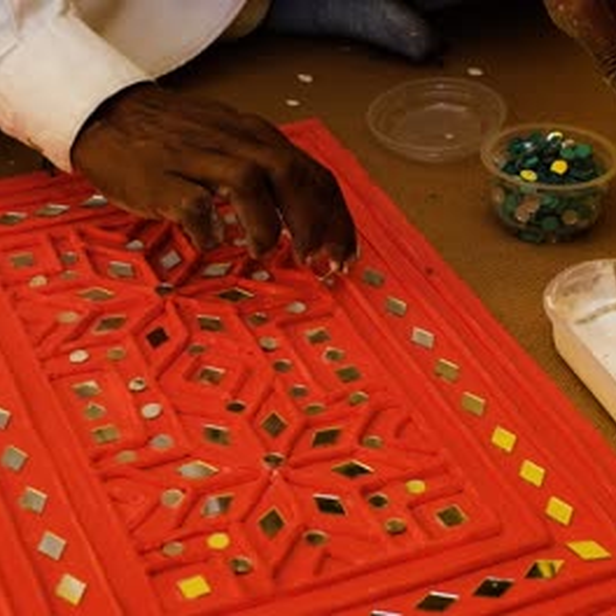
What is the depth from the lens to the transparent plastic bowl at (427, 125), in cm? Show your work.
Edge pixels: (366, 120), (507, 120)
Real size parallel to the image plane ≈ 12.3 cm
Size in the image = 507 − 366 = 141 px
Focal length ≈ 1330 px
Depth = focal length × real size / size in the image = 1330 × 12.3 / 141 = 116.0 cm
